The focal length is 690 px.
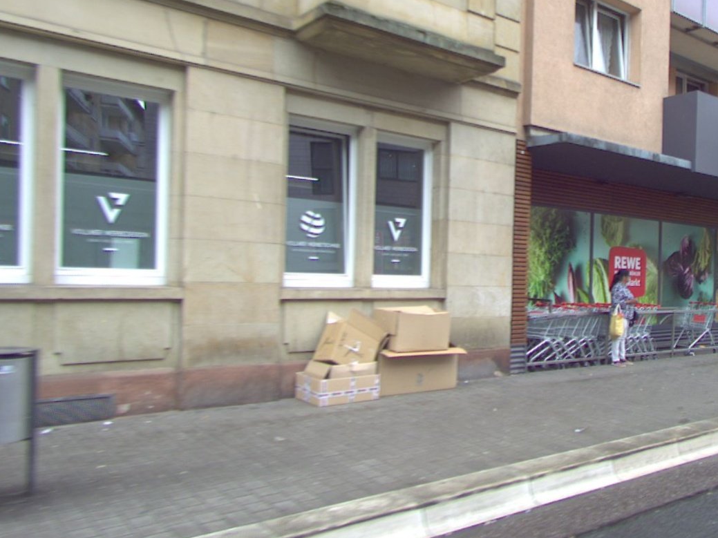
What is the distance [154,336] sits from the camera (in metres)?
7.02

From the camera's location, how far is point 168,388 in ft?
23.2

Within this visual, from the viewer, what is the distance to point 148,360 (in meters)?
7.02

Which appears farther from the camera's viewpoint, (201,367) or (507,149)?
(507,149)

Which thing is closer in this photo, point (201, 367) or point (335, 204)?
point (201, 367)

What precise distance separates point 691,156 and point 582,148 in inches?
101

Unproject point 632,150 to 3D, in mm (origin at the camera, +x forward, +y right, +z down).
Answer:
(9774, 4064, -1710)

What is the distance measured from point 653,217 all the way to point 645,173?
1742 millimetres

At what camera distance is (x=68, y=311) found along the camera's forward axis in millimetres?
6630

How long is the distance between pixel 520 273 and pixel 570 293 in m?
2.57

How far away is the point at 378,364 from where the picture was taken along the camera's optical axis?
7.73 metres

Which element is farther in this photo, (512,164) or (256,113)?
(512,164)

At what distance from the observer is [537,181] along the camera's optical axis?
36.9 ft

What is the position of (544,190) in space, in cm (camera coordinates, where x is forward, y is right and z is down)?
(1136, 316, -130)

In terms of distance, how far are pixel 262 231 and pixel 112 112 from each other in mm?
5403

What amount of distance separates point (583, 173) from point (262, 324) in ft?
22.8

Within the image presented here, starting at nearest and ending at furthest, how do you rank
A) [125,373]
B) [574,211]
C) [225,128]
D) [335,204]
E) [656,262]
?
[125,373] → [225,128] → [335,204] → [574,211] → [656,262]

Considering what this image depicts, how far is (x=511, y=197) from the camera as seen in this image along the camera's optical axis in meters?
9.45

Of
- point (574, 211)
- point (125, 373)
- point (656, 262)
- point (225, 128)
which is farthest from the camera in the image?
point (656, 262)

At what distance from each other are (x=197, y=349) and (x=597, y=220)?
7956 mm

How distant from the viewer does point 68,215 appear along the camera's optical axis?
6.93m

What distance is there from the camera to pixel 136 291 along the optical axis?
6886 millimetres

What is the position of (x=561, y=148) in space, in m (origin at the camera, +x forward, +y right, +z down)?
(9.70, 2.95, -1.69)
